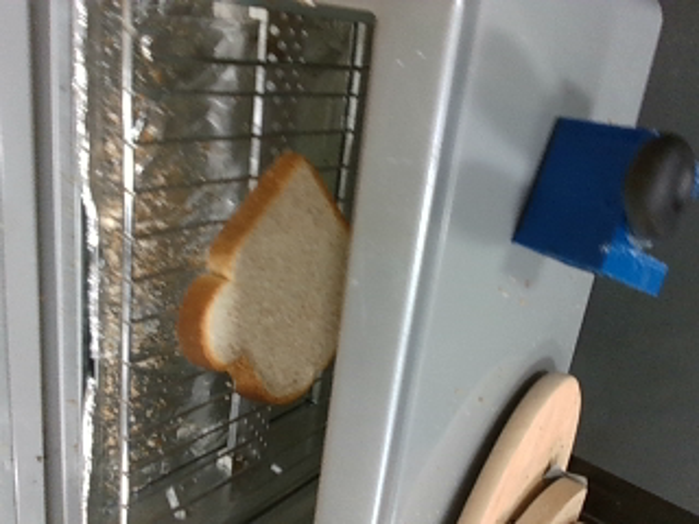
Prompt: How far does the blue block near (x=579, y=193) lie from the point of view of this shot? [cm]
Response: 23.7

Prompt: What distance separates the point at (x=392, y=228) from the camera? [cm]
Response: 20.8

Prompt: Tell me how far it is between the blue block near (x=579, y=193) and the point at (x=234, y=457). [cm]
Response: 29.3

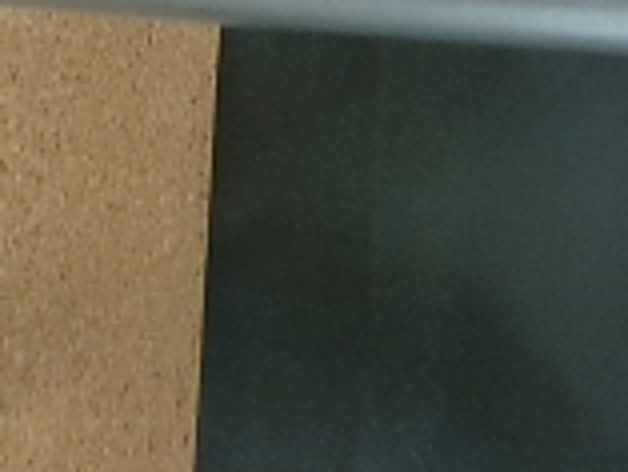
Prompt: How far does the dark grey mat near (x=562, y=334) lie from the point of view of this shot? [cm]
Response: 46.7

Prompt: What distance separates the point at (x=34, y=62) from the camera? [cm]
Response: 32.3

Prompt: Tell me how far it is between the dark grey mat near (x=562, y=334) and the point at (x=362, y=106). [cm]
Response: 11.5

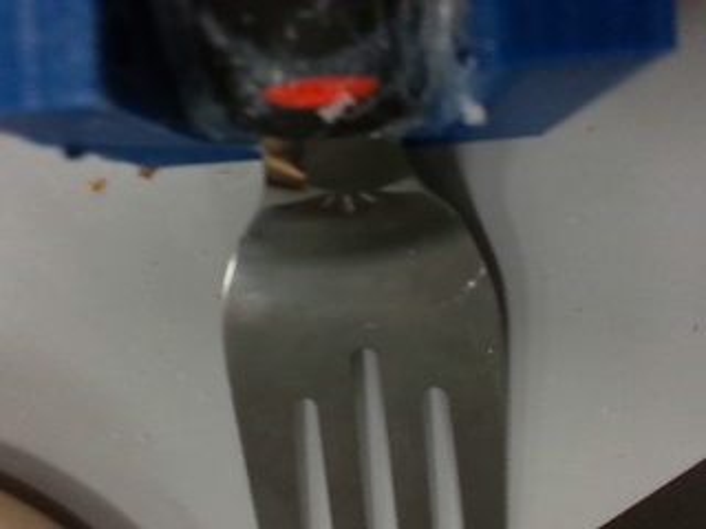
Prompt: How far does the fork near (x=365, y=331) lie from the point of view of this shot? [cm]
Response: 10.2

Prompt: What distance separates the point at (x=409, y=93) from the camera? [cm]
Response: 6.0

Prompt: Tell me how far it is between the point at (x=82, y=120) and the fork near (x=365, y=331). [cm]
Response: 6.0

